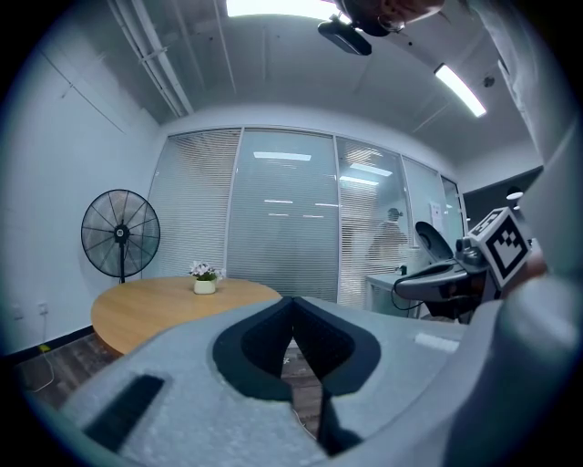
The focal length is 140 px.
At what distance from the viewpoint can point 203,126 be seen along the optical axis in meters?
1.322

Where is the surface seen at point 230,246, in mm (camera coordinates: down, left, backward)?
(157, 558, -1207)

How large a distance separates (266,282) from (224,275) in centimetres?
39.5

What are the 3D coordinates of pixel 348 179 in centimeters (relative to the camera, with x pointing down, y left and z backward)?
(-56.9, -64.3, -142.8)

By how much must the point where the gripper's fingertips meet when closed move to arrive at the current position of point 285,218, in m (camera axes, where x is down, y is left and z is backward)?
(-0.162, 0.061, -1.185)

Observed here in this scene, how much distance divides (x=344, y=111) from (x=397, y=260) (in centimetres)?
215.8

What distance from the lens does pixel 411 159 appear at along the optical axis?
162.5cm

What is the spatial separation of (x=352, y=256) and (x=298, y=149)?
130.3 centimetres

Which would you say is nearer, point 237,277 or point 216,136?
point 237,277

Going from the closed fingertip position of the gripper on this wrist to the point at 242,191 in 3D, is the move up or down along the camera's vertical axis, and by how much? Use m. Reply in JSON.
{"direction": "up", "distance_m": 0.424}

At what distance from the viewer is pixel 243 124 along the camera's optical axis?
1366mm

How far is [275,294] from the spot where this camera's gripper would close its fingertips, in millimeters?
795

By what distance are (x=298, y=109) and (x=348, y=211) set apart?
58.57 inches

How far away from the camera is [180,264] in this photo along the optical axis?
3.703 feet

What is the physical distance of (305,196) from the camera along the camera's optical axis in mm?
1343

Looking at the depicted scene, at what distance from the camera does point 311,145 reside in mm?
1427

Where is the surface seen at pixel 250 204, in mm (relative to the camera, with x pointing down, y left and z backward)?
(-240, 393, -1272)

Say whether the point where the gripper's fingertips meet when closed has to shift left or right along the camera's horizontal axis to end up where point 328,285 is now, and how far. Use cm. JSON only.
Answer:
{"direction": "right", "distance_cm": 35.7}

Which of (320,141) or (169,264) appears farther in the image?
(320,141)

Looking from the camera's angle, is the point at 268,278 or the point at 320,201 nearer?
the point at 268,278

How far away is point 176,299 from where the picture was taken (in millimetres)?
524

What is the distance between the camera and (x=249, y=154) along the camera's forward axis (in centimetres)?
133.1

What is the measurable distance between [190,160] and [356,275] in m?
2.208

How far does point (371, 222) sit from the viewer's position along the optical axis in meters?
1.401

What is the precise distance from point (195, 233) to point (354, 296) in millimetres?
1737
